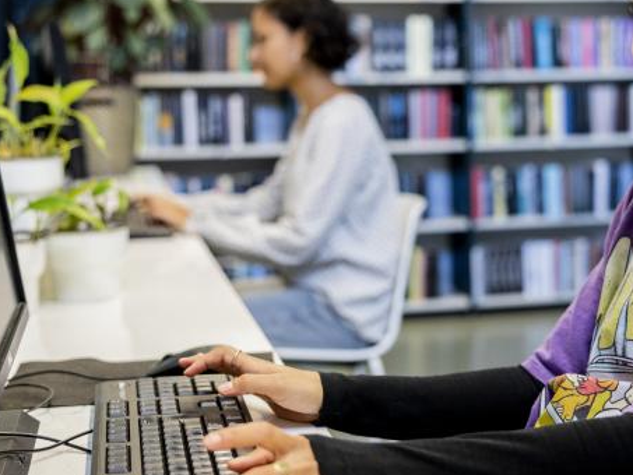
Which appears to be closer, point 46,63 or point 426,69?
point 46,63

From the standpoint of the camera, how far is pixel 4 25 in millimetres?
4148

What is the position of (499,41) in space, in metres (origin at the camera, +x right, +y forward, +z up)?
(0.83, 4.68, 0.90)

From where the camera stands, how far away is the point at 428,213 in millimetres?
4790

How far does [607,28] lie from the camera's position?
4.72 meters

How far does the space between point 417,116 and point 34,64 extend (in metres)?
1.68

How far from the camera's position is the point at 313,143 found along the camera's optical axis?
107 inches

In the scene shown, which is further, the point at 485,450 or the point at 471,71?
the point at 471,71

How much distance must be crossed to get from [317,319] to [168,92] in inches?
87.0

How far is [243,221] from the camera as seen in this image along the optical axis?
8.64ft

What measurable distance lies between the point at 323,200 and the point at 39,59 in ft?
5.87

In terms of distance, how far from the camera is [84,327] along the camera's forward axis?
5.30 feet

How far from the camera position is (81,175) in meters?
3.23

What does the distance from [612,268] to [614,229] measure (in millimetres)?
59

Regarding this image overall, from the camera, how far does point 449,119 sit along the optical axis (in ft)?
15.5

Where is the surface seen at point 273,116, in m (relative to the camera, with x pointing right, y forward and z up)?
(-0.19, 4.60, 0.53)

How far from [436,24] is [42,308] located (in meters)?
3.30

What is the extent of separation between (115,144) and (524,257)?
6.65 feet

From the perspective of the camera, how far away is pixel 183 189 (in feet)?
15.2

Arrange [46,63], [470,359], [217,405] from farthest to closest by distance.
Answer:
[470,359]
[46,63]
[217,405]

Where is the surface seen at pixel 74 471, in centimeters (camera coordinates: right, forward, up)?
(-22, 98, -21)

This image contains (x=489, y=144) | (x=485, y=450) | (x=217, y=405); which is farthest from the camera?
(x=489, y=144)
